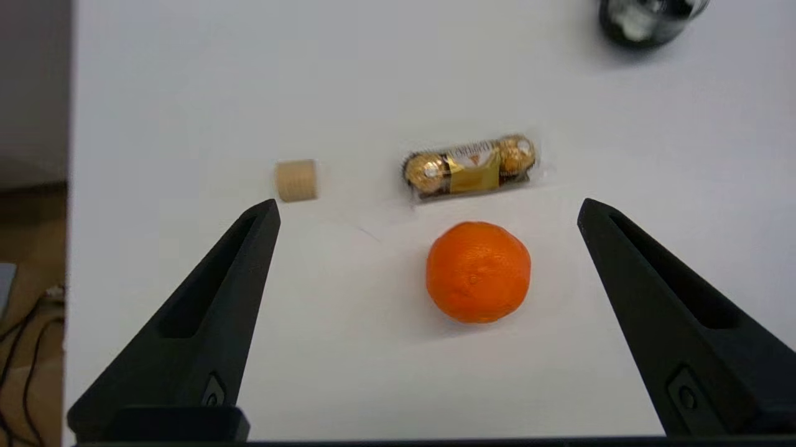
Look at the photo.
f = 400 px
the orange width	2.8 inches
